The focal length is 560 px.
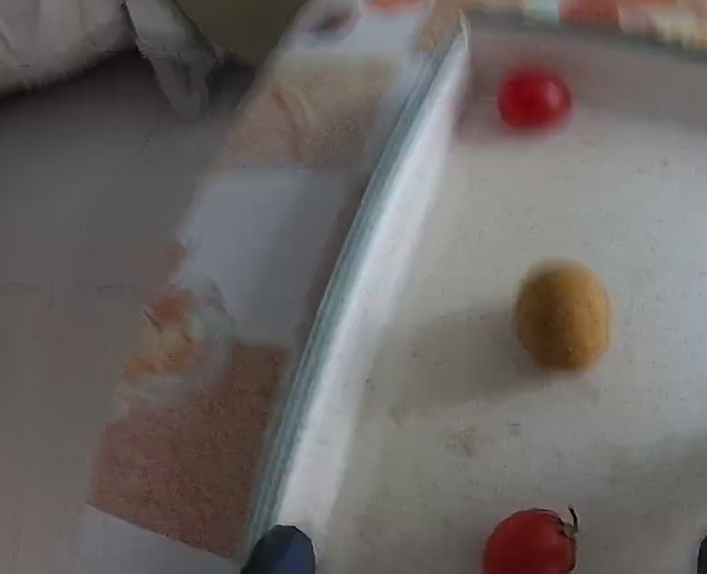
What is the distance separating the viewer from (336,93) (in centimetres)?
21.3

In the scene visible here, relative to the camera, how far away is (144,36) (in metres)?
0.98

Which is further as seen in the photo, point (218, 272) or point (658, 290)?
point (218, 272)

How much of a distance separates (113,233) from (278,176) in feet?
3.25

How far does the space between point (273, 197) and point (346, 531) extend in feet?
0.38

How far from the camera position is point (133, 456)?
0.540 ft

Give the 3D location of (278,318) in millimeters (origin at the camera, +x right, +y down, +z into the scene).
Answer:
(-23, 9, 170)

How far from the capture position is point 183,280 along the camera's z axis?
0.19 metres

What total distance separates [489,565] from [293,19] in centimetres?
88.4

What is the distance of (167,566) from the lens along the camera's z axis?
0.473 feet

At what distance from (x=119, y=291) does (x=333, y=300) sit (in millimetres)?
969

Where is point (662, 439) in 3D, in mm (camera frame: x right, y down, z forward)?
(75, 37, 118)

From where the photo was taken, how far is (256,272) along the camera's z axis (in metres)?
0.18

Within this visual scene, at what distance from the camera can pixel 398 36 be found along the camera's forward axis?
0.22 meters

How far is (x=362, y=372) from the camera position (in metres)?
0.14

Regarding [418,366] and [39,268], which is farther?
[39,268]

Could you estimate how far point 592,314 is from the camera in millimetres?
118

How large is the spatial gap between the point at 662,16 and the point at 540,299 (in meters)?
0.17

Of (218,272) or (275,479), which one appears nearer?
(275,479)

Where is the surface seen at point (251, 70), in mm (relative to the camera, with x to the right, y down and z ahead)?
(-248, -483, 1176)

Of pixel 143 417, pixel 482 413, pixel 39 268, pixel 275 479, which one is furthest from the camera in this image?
pixel 39 268

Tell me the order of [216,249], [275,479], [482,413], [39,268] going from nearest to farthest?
[275,479]
[482,413]
[216,249]
[39,268]

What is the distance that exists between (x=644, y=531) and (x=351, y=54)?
207mm
